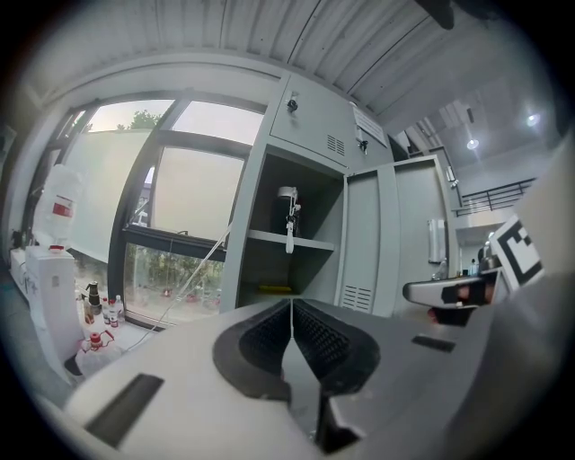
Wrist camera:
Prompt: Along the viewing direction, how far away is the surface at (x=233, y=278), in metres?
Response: 0.239 metres.

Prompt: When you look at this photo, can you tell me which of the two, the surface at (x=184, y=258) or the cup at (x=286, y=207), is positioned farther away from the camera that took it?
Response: The surface at (x=184, y=258).

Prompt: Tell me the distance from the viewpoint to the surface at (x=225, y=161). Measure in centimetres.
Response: 101.9 centimetres.

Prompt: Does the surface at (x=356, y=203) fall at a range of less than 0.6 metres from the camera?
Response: Yes.

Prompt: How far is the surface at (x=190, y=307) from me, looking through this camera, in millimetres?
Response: 824 millimetres.

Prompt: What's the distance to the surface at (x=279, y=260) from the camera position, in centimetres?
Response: 68.7 centimetres.

